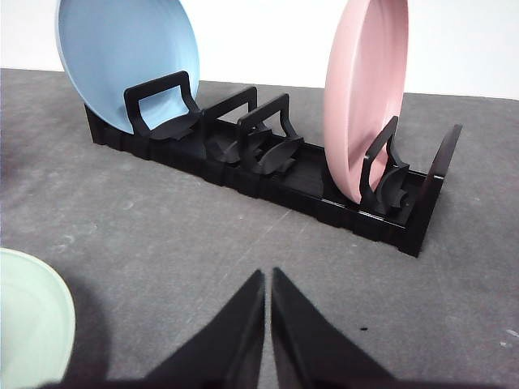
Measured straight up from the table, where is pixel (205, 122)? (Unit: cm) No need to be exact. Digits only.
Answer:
6
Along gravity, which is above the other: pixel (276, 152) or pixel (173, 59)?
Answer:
pixel (173, 59)
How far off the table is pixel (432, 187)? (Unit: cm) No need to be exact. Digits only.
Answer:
7
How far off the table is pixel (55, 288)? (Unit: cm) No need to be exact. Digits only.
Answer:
2
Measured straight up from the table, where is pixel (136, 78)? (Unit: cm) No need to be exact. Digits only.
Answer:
7
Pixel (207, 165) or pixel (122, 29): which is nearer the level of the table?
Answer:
pixel (207, 165)
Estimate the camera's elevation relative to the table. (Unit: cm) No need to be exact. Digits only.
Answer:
21
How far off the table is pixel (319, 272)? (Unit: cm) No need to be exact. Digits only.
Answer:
0
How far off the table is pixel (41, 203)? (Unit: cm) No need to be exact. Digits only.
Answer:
0
